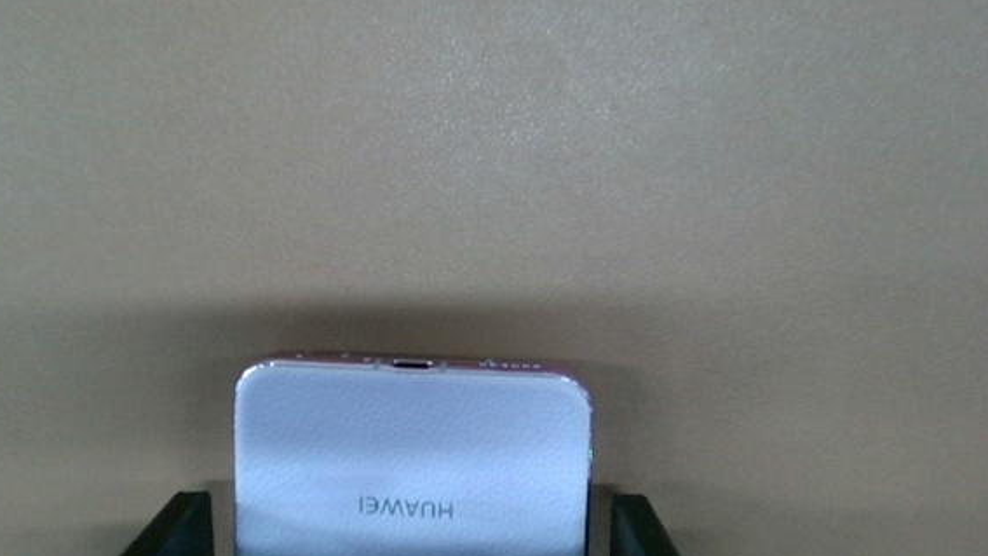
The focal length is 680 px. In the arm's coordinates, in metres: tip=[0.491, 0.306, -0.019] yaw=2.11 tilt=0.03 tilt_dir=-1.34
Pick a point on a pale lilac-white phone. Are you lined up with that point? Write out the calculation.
Pale lilac-white phone: at (412, 490)
Spot straight below the gripper: (412, 508)
Offset right in the picture: about 0.003 m
Offset up in the picture: about 0.017 m
Picture right, in the arm's axes = (cos(yaw), sin(yaw)) = (cos(2.11), sin(2.11)) = (-0.513, 0.858)
Picture up, in the arm's axes = (-sin(yaw), cos(yaw)) = (-0.858, -0.513)
Move = offset right * picture right + offset up * picture up = 0.003 * (-0.513, 0.858) + 0.017 * (-0.858, -0.513) = (-0.016, -0.006) m
Goal = tip + move = (0.491, 0.306) + (-0.016, -0.006) = (0.475, 0.300) m
Length of the move = sqrt((-0.016)^2 + (-0.006)^2) = 0.017 m
Lined up (within 0.02 m)? 0.017 < 0.02, so yes
